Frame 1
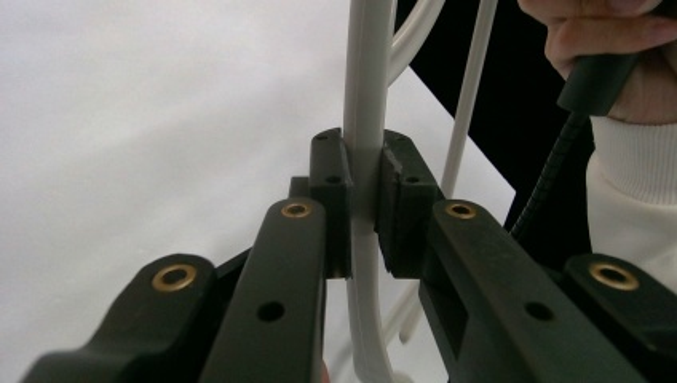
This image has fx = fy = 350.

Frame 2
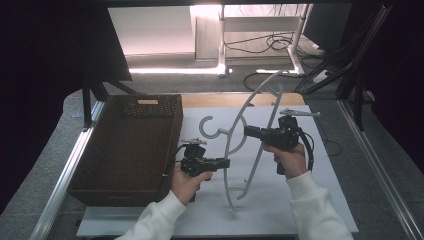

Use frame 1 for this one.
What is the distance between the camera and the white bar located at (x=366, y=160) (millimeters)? 104 millimeters.
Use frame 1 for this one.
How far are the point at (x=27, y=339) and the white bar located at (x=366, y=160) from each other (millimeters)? 153 millimeters.
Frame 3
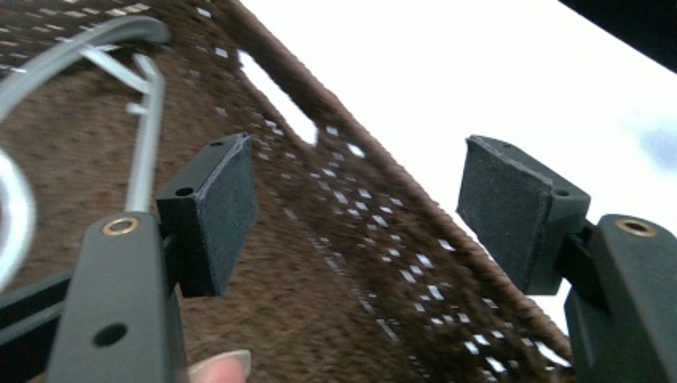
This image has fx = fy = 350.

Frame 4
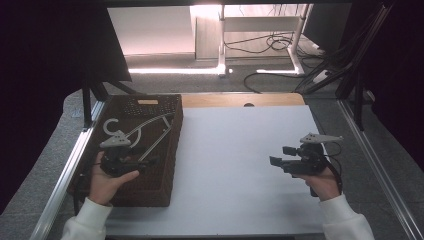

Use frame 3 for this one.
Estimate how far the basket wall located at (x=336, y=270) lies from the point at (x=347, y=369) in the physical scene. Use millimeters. 61 millimeters.
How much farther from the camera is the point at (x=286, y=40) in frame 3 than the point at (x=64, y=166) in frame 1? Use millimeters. 186 millimeters.
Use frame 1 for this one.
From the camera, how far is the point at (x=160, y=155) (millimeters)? 206 millimeters.
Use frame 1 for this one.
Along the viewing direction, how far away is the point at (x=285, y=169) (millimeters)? 259 millimeters.
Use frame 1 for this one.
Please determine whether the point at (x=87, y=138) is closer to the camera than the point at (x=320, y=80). Yes.
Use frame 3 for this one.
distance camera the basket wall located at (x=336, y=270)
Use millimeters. 238 millimeters.
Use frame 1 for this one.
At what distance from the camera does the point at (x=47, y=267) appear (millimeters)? 151 millimeters.
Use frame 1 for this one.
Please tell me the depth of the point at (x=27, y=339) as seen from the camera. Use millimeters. 138 millimeters.
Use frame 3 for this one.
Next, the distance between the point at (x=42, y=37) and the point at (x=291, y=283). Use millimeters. 267 millimeters.
